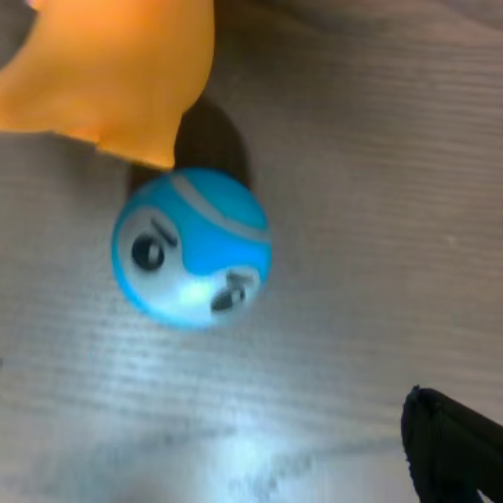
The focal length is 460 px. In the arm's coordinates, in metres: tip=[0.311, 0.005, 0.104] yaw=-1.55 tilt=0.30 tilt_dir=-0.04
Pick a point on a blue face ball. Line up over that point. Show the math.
Blue face ball: pixel (192, 245)
Going straight down, the gripper lands at: (179, 324)
Error right in the picture ≈ 0.004 m
Error up in the picture ≈ 0.029 m
Picture right, in the arm's axes = (cos(yaw), sin(yaw)) = (cos(-1.55), sin(-1.55)) = (0.021, -1.000)
Picture up, in the arm's axes = (-sin(yaw), cos(yaw)) = (1.000, 0.021)
Move = error right × picture right + error up × picture up = 0.004 × (0.021, -1.000) + 0.029 × (1.000, 0.021) = (0.029, -0.003) m
Goal = tip + move = (0.311, 0.005) + (0.029, -0.003) = (0.340, 0.002) m
Length of the move = √(0.029² + (-0.003)²) = 0.029 m
Lined up before the move (within 0.02 m)? 0.029 ≥ 0.02, so no
